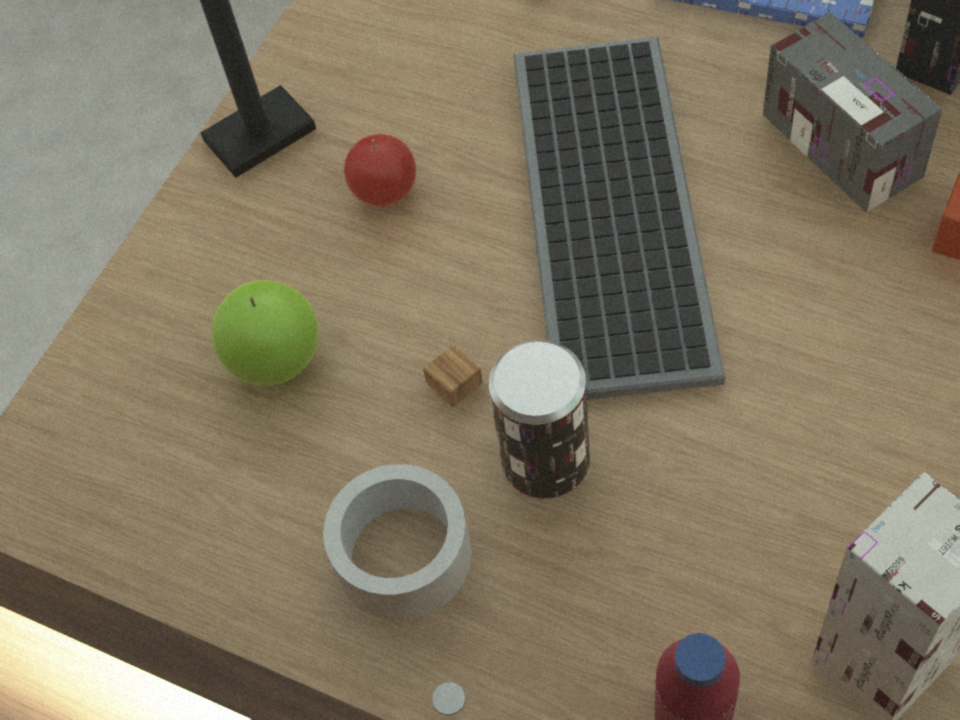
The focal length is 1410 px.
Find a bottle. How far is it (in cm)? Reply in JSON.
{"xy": [696, 680], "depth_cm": 84.3}
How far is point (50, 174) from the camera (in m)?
2.31
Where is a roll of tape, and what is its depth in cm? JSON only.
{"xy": [380, 500], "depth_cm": 102.8}
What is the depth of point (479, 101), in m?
1.25
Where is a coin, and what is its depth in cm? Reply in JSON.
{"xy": [448, 698], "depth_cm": 96.5}
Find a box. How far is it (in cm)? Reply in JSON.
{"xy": [850, 111], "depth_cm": 109.8}
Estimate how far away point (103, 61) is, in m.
2.43
